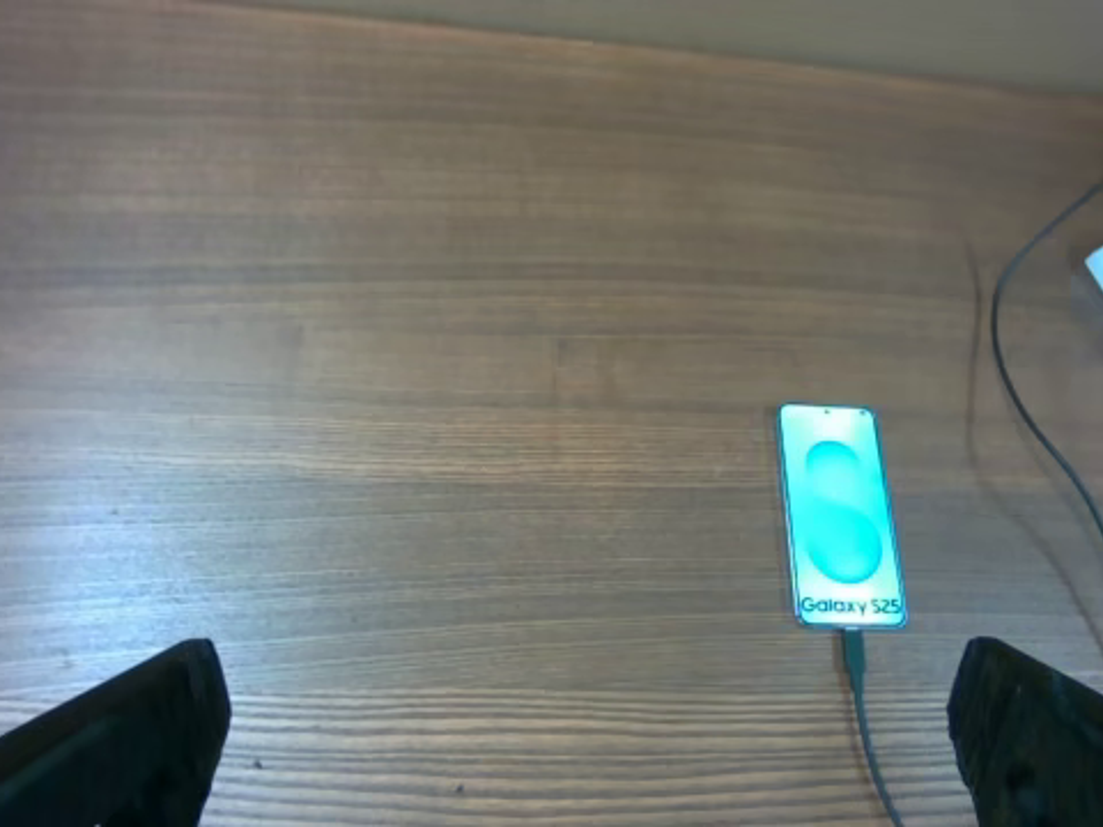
> How long is the phone from one end to the other?
143 millimetres end to end.
> How far from the camera would you say the phone is?
Roughly 481 millimetres from the viewpoint.
